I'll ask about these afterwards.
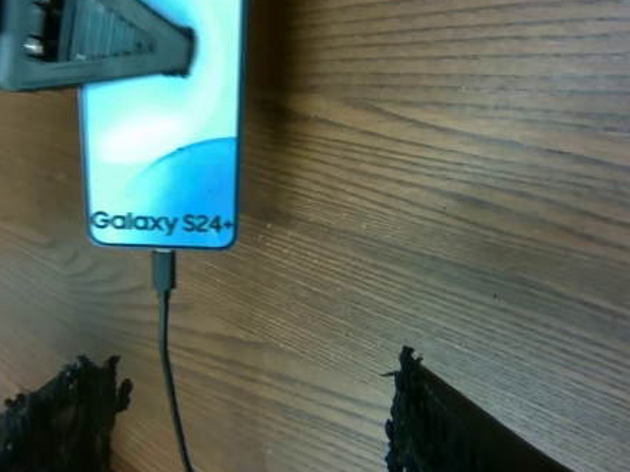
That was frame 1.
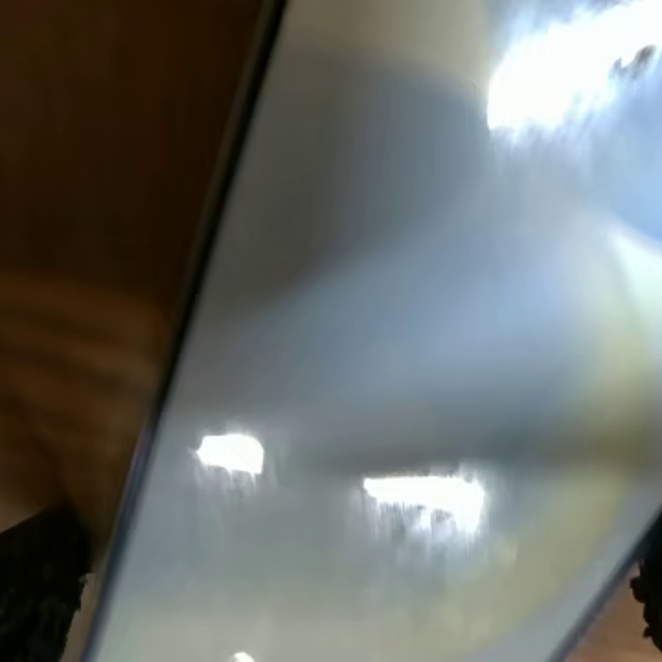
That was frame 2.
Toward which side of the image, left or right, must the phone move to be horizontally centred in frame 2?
left
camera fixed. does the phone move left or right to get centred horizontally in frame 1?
right
